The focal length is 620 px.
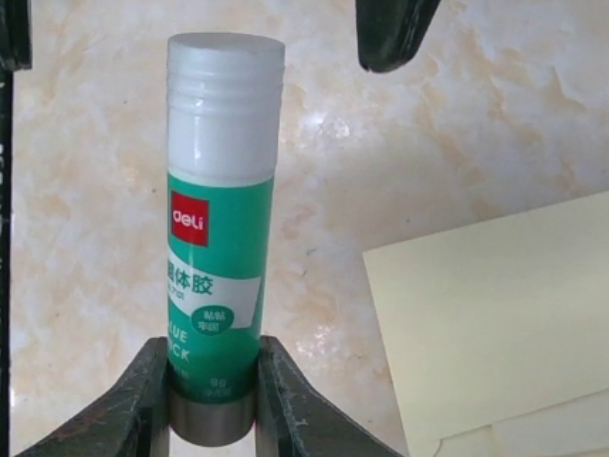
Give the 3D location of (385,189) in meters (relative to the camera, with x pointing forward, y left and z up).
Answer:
(0.316, -0.039, 0.019)

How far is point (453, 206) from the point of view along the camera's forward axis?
0.307 metres

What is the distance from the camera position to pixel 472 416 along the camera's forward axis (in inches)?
10.93

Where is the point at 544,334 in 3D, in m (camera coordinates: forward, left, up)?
(0.283, -0.105, -0.047)

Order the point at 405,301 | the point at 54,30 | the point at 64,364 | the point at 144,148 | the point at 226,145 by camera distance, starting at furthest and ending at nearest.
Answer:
the point at 54,30 → the point at 144,148 → the point at 64,364 → the point at 405,301 → the point at 226,145

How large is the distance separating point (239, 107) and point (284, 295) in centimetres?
21.8

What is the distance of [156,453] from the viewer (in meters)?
0.101

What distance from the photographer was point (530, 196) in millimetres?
302

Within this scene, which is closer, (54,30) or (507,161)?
(507,161)

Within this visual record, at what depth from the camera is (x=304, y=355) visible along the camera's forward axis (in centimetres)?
29.9

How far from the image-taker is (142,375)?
11.1cm

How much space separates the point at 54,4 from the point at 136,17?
0.208 ft

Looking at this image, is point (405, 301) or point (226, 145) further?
point (405, 301)

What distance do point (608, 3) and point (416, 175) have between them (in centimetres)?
12.4

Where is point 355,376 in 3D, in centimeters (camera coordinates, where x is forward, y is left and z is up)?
(29.2, -2.4, -7.1)

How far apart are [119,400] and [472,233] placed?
0.764 ft

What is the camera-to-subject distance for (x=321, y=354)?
0.978 feet

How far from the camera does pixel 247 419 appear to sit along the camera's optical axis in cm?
12.9

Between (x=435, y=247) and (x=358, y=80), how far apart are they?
0.099m

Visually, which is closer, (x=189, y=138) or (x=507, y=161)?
(x=189, y=138)

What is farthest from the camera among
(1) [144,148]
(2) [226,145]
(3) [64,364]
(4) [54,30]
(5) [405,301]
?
(4) [54,30]

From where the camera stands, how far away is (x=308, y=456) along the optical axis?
0.259 feet

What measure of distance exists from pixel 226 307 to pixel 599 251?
0.749ft
